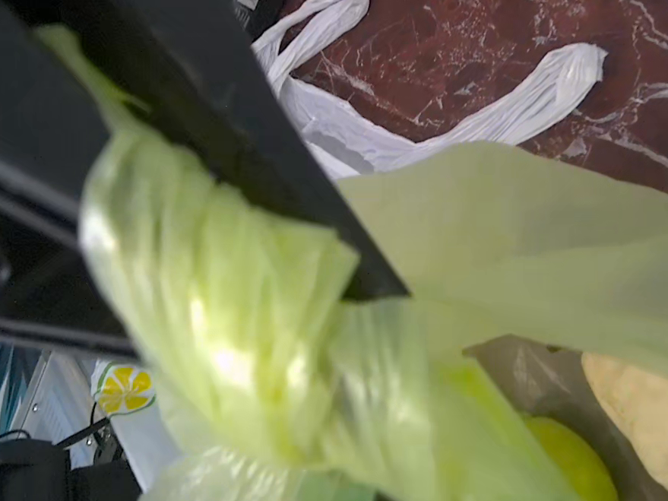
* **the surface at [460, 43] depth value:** 35.0 cm
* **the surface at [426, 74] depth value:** 36.9 cm
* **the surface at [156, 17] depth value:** 7.1 cm
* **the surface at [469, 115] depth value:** 33.9 cm
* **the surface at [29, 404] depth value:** 75.9 cm
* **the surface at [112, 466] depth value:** 48.9 cm
